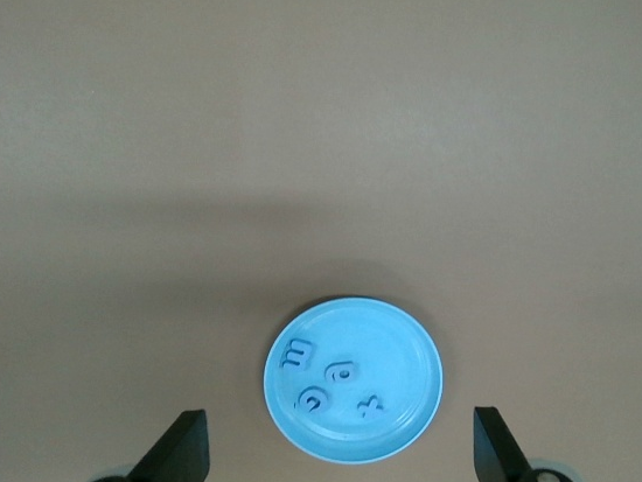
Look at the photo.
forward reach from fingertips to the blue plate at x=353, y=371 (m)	0.336
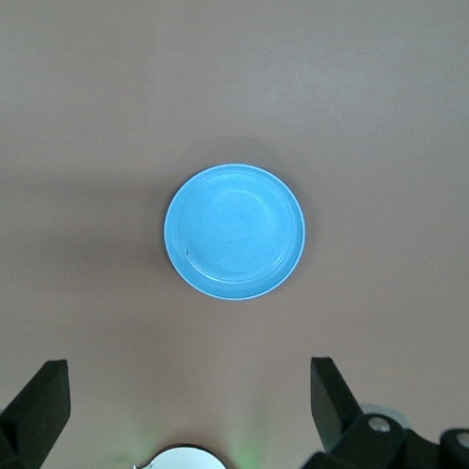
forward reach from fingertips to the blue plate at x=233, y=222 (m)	0.433
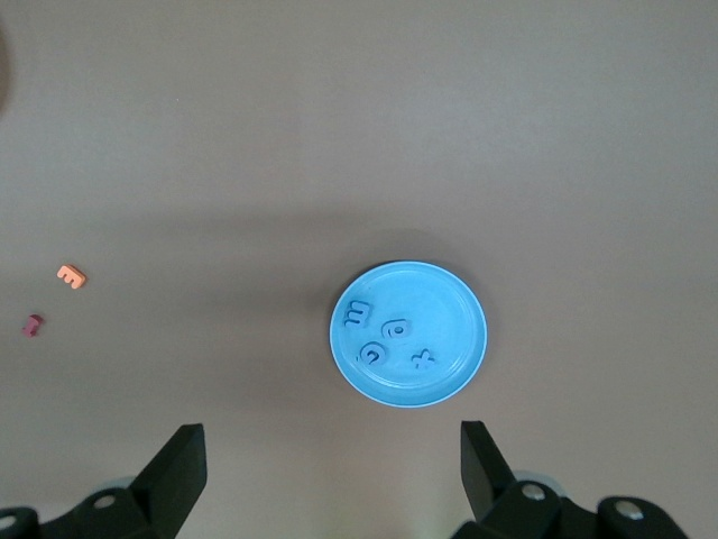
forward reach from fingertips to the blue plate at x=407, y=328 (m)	0.397
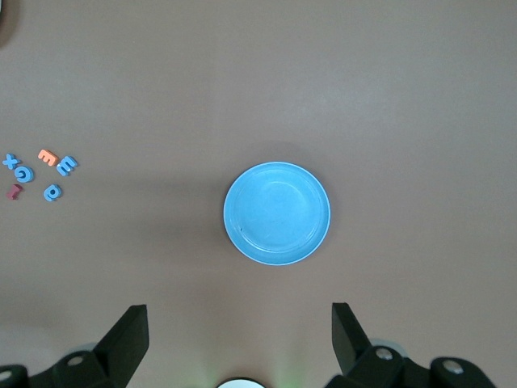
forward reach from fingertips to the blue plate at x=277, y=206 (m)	0.434
